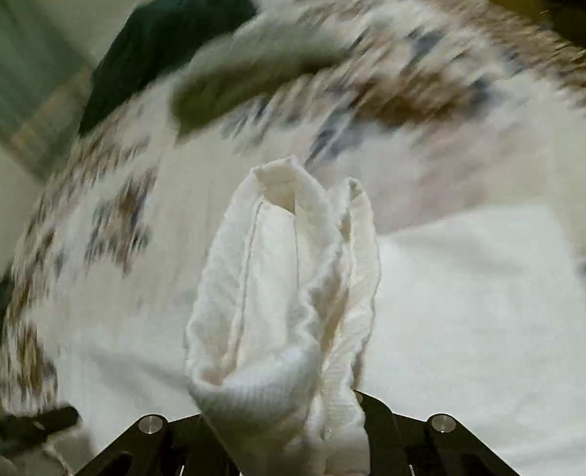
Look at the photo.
Is the spot at pixel <426, 358> in front of the spot at pixel <264, 376>, as seen from the camera?
no

What depth does the camera see the spot at pixel <429, 48> at?
approximately 342mm

What distance separates the spot at pixel <392, 249> from the camera?
approximately 215mm

Where along the depth axis is the spot at pixel <243, 469>, counting from the camera?
approximately 58mm

Please report the distance between the lens and the spot at pixel <444, 375>.
approximately 151mm

Depth of the spot at pixel <259, 431> from the viewer?
approximately 58mm

Tell me how far it is between the spot at pixel <444, 375> and the spot at pixel <392, 249>.
approximately 100mm

